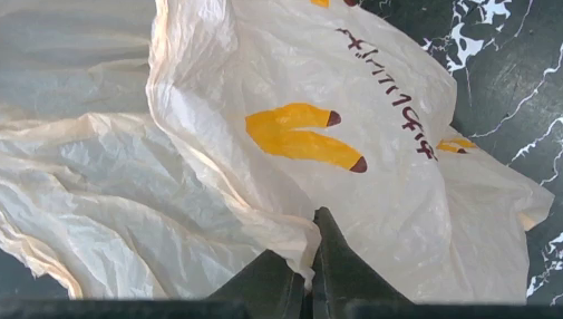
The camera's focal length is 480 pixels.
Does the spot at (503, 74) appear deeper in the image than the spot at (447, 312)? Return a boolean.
True
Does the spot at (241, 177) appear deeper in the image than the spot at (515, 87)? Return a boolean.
False
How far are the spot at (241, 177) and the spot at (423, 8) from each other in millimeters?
319 mm.
